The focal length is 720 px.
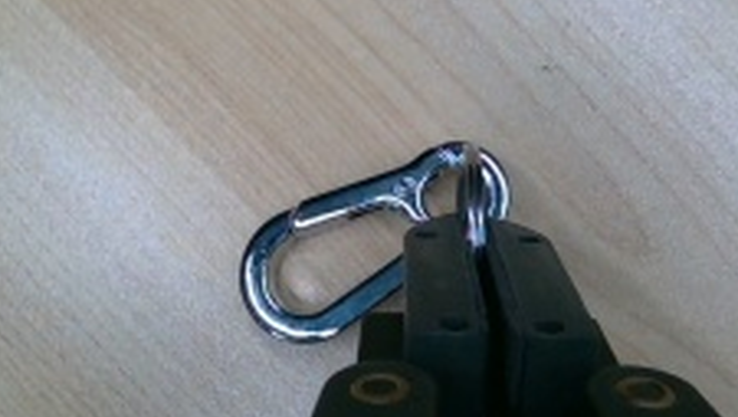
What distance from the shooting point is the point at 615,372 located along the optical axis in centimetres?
7.3

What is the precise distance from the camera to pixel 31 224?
13.3 centimetres

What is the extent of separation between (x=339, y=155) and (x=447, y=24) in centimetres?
3.0

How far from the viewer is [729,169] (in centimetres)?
11.9

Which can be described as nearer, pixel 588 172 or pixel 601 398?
pixel 601 398

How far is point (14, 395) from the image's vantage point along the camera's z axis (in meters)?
0.13

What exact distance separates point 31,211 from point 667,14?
11.9 cm

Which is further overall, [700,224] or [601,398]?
[700,224]

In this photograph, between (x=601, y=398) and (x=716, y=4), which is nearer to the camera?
(x=601, y=398)

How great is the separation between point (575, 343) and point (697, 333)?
0.06 metres

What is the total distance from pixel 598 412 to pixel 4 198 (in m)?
0.11

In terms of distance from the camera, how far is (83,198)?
132 millimetres

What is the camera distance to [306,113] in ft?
0.42

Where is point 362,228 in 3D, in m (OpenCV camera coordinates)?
(-0.001, 0.004, 0.126)

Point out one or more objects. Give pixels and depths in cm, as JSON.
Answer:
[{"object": "silver carabiner clip", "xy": [352, 251], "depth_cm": 12.6}]

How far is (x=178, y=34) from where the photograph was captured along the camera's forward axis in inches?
5.25

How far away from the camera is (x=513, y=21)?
126 mm

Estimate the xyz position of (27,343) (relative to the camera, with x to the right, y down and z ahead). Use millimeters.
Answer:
(-61, 24, 131)
